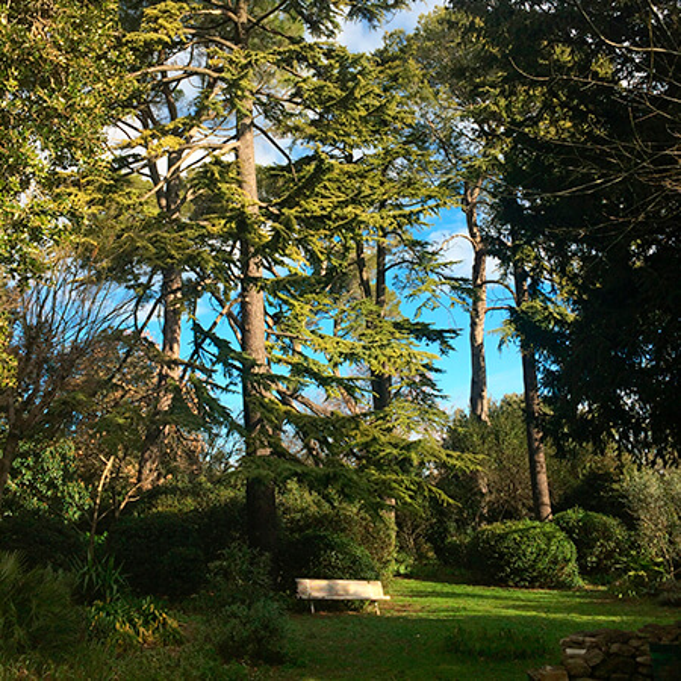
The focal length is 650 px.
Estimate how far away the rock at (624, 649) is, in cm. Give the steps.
Opposite edges: (605, 648), (638, 650)
Real size: about 35.9 cm
Size in the image = sqrt((638 - 605)^2 + (650 - 648)^2) = 33 px
Depth = focal length * real size / size in the image = 650 * 35.9 / 33 = 707.1 cm
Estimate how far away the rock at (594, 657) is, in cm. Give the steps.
Opposite edges: (584, 657), (603, 657)
Real size: about 20.7 cm
Size in the image = 603 - 584 = 19 px
Depth = focal length * real size / size in the image = 650 * 20.7 / 19 = 708.2 cm
